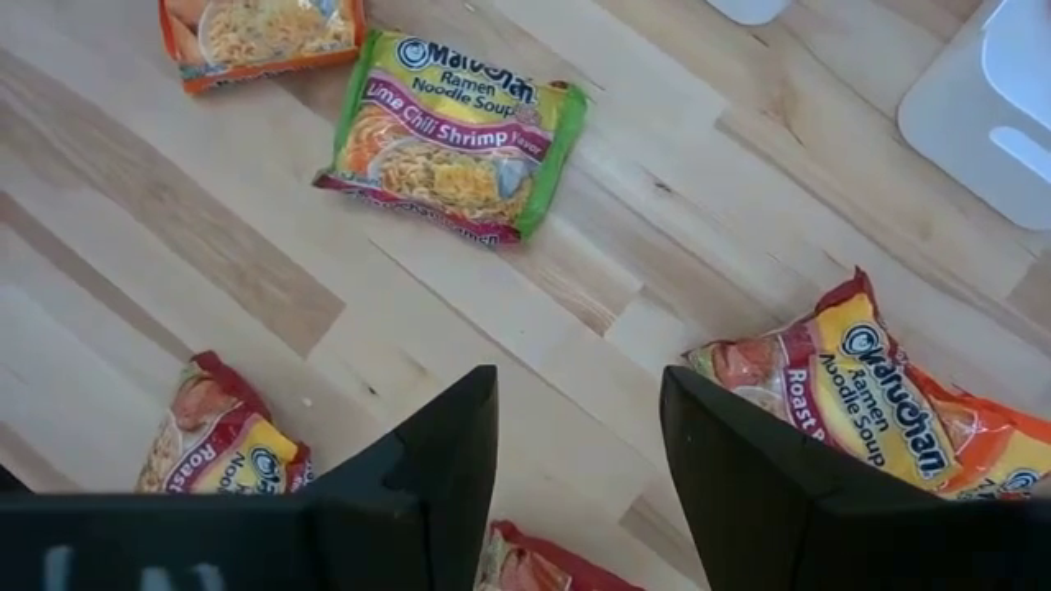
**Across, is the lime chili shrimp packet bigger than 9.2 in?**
No

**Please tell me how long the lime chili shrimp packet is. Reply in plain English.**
About 5.7 in, I think.

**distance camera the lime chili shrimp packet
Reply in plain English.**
12.8 in or so.

